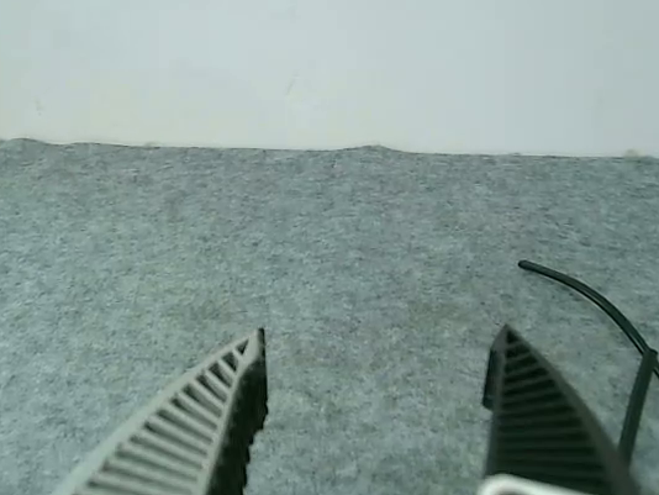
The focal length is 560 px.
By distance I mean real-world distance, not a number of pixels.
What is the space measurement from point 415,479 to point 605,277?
0.157m

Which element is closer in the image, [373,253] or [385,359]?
[385,359]

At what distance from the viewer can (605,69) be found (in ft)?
1.180

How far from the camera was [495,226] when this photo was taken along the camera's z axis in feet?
1.131

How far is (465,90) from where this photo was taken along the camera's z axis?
38.7 cm

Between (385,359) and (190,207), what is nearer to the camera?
(385,359)

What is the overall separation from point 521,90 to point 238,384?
1.110ft

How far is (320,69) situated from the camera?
400mm

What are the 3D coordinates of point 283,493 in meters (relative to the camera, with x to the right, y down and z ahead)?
(-0.019, 0.099, 0.224)

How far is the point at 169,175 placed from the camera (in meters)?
0.434

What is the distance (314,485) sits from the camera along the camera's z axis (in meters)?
0.225

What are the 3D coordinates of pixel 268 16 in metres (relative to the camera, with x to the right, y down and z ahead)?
(-0.042, -0.159, 0.385)

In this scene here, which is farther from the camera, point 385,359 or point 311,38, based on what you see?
point 311,38

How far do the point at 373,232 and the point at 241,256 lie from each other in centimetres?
8.5

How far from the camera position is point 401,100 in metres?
0.402

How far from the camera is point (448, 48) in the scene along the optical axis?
37.2 cm

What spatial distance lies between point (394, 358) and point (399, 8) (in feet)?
0.750

